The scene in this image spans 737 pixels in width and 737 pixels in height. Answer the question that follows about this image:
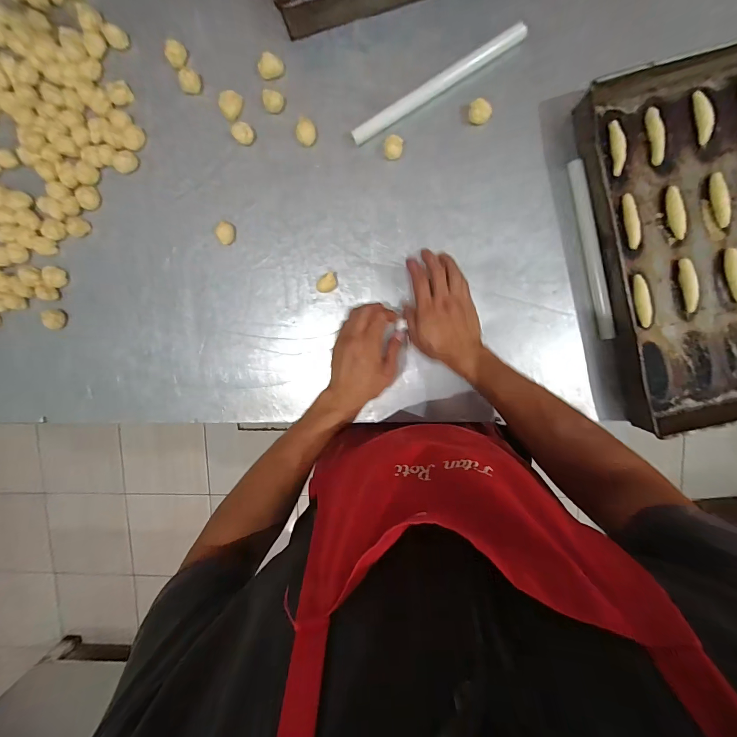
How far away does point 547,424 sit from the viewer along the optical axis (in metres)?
0.407

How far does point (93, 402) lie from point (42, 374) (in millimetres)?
103

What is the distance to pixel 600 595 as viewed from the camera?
183 mm

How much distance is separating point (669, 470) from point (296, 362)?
5.328 feet

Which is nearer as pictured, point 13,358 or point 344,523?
point 344,523

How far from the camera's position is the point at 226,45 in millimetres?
530

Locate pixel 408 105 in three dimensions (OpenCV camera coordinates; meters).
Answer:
(0.060, -0.395, 0.511)

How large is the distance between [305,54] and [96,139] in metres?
0.364

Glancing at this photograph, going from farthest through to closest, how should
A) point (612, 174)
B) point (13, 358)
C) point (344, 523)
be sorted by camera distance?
point (13, 358), point (612, 174), point (344, 523)

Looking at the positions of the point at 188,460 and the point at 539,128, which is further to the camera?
the point at 188,460

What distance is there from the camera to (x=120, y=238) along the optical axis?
1.862 feet

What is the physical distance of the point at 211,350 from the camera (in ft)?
1.912

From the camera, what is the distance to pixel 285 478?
1.359 feet

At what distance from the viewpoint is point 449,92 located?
0.507 meters

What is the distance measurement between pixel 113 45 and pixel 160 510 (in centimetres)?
165.0

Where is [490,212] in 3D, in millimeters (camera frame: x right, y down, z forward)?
(190, -243, 530)

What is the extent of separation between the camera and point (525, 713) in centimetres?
15.0

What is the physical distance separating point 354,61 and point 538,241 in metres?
0.394

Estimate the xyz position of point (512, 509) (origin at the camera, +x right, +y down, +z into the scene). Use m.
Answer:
(0.109, 0.108, 0.258)

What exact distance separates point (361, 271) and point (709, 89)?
554 mm

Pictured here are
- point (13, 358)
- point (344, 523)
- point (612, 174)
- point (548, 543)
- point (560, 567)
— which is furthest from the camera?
point (13, 358)

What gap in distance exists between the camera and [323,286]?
54.1 centimetres

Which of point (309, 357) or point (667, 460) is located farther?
point (667, 460)
